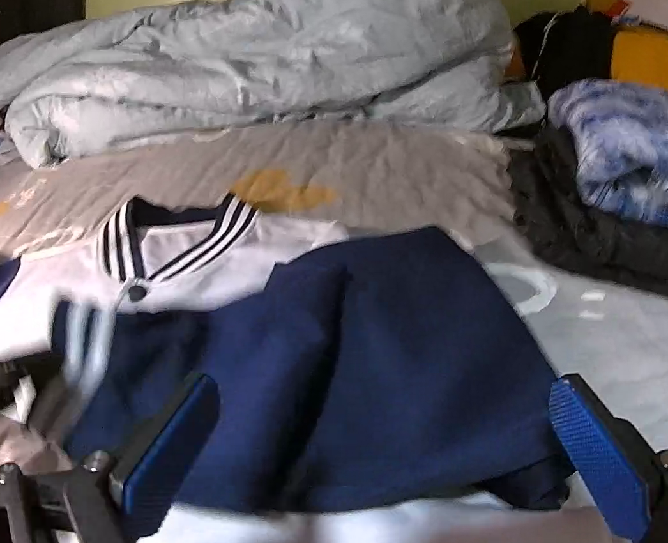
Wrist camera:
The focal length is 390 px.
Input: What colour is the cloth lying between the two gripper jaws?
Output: Navy blue
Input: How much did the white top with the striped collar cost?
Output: I can't tell the price of the top from the photo.
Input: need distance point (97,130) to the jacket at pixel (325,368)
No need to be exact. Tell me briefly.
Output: 26 inches
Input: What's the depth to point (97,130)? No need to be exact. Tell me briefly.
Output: Looks like 23 inches.
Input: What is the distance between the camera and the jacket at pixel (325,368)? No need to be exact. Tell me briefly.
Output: Close to 8 inches.
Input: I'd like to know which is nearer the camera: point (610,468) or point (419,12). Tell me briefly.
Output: Should be point (610,468).
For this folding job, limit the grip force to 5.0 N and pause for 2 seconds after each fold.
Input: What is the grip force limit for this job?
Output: 5.0 N
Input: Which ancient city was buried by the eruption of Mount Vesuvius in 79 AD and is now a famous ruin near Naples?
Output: The city was Pompeii.
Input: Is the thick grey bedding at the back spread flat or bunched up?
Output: Bunched up
